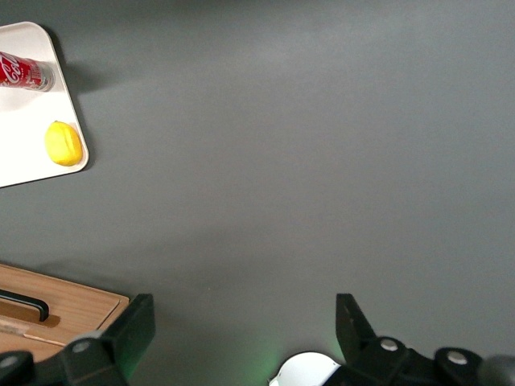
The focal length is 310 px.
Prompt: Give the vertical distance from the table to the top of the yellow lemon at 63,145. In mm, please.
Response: 42 mm

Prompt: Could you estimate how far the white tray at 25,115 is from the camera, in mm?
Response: 588 mm

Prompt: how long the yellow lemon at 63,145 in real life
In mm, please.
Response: 82 mm

